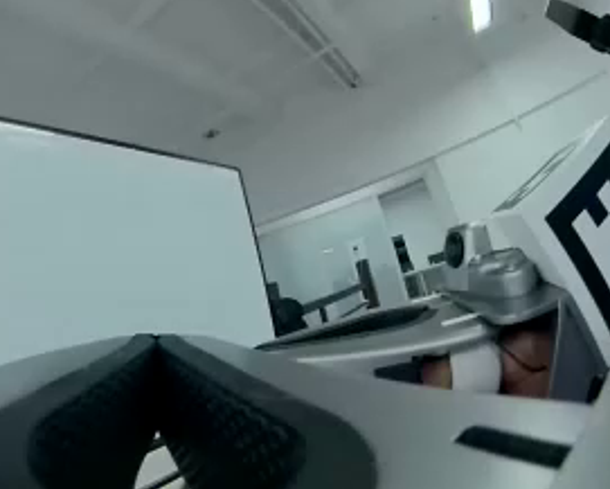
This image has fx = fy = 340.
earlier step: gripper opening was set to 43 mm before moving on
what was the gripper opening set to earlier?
it was set to 43 mm.
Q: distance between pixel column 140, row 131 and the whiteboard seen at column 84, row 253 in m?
3.50 m.
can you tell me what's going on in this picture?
it's a tilted view of a bright indoor room from a gripper camera, with dark textured fingers up front, a big pale panel on the left, and grey and white equipment on the right.
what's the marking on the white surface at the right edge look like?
it's a thick black angular pattern on white, like part of a printed square marker.
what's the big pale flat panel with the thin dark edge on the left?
it looks like a whiteboard or a blank screen.
